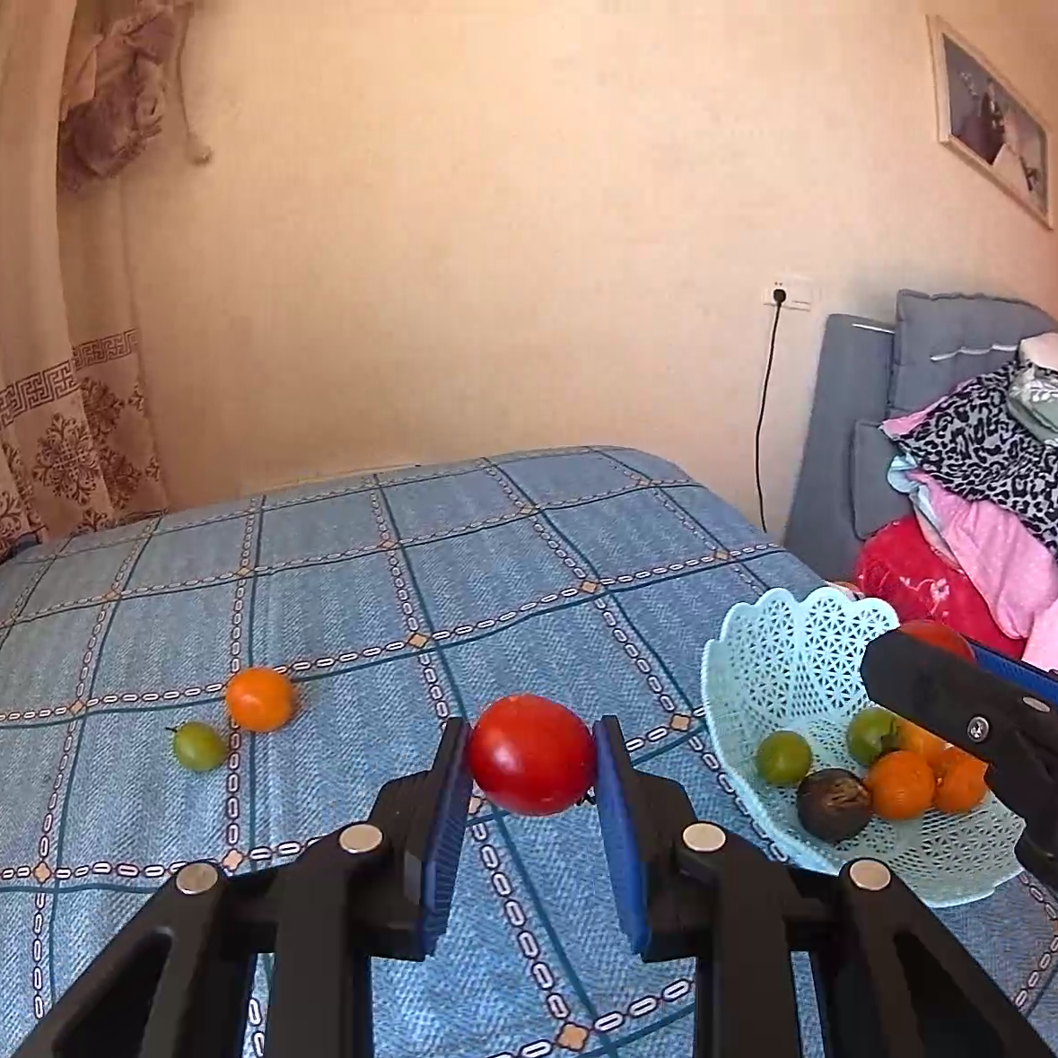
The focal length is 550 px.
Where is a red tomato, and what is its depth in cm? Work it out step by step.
Position in the image: (531, 755)
Endpoints: (514, 812), (551, 699)
Apparent size = √((551 - 514)² + (812 - 699)²) = 119 px
Physical size ≈ 2.5 cm
Distance from the camera = focal length · physical size / apparent size = 550 · 2.5 / 119 = 11.6 cm
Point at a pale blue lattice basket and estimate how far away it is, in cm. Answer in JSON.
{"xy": [785, 647], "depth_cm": 30.9}
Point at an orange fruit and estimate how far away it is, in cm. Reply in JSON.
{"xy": [257, 698], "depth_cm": 27.8}
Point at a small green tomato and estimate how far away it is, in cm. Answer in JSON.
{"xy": [197, 746], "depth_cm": 25.4}
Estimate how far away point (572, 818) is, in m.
0.257
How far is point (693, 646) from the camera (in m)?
0.354
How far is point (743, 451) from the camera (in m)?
1.444
